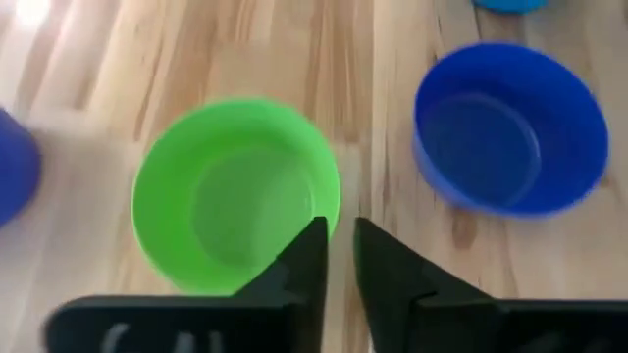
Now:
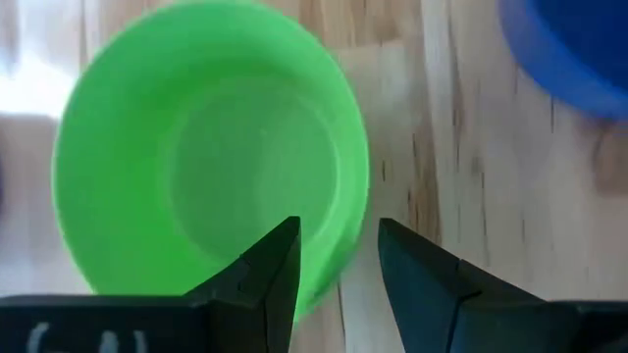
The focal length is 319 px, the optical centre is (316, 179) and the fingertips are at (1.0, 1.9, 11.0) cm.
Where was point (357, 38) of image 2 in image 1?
[334, 138]
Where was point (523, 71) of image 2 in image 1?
[421, 174]
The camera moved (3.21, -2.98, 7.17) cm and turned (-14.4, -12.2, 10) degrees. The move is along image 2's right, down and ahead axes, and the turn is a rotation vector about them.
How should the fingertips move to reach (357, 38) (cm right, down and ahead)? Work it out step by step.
Same point in image 1: (334, 138)
Lens distortion: small
With the camera's turn undone = (334, 138) rotated by (14.4, 12.2, -10) degrees = (392, 40)
Shift in x = 392 − 357 = 35 px
Pixels from centre = 392 − 316 = 76 px
Depth = (focal length × move right − pixels from centre × move ahead) / shift = (319 × 3.21 − 76 × 7.17) / 35 = (1023.99 − 544.92) / 35 = 479.07 / 35 = 13.7 cm
Right of the camera = (x − centre x) × depth / focal length = (357 − 316) × 13.7 / 319 = 1.8 cm
Down from the camera = (y − centre y) × depth / focal length = (38 − 179) × 13.7 / 319 = -6.1 cm
Offset = (right, down, depth) − fingertips = (1.8, -6.1, 13.7) − (1.0, 1.9, 11.0) = (0.8, -8.0, 2.7) cm
Between the fingers? no
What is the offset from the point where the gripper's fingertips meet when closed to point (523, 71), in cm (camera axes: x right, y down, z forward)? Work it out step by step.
Same point in image 1: (421, 174)
Lens distortion: small, but the shift is too small to rely on once the turn is undone
Estimated depth ≈ 12.5 cm
Right of the camera = (x − centre x) × depth / focal length = (523 − 316) × 12.5 / 319 = 8.1 cm
Down from the camera = (y − centre y) × depth / focal length = (71 − 179) × 12.5 / 319 = -4.2 cm
Offset = (right, down, depth) − fingertips = (8.1, -4.2, 12.5) − (1.0, 1.9, 11.0) = (7.1, -6.1, 1.5) cm
Between the fingers? no
